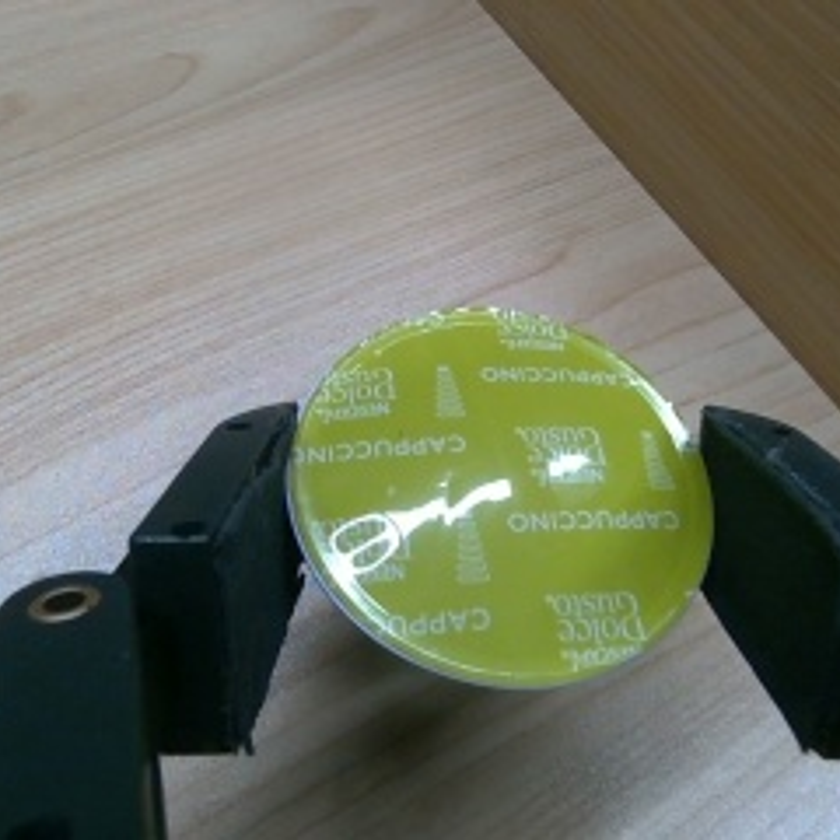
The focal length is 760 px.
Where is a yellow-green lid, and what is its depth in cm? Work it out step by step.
Pixel: (502, 498)
Endpoints: (292, 500), (708, 500)
Size in the image = 708 - 292 = 416 px
Real size ≈ 4.6 cm
Distance from the camera = focal length · real size / size in the image = 760 · 4.6 / 416 = 8.4 cm
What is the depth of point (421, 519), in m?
0.08
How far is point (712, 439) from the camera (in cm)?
8.8
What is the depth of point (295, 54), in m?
0.19
